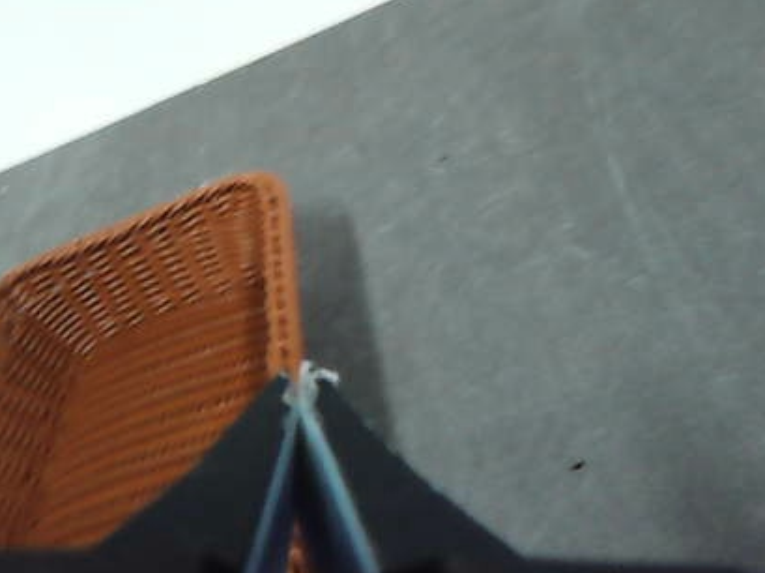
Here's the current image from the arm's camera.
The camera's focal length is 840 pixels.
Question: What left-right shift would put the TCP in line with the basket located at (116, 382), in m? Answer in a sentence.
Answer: Laterally, the basket located at (116, 382) lies away from the gripper tips by 0.103 m left.

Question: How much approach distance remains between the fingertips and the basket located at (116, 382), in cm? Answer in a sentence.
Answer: The remaining forward travel before the fingers are even with the basket located at (116, 382) is 28.2 cm.

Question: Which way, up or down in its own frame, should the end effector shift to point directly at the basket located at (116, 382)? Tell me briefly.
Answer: It's down.

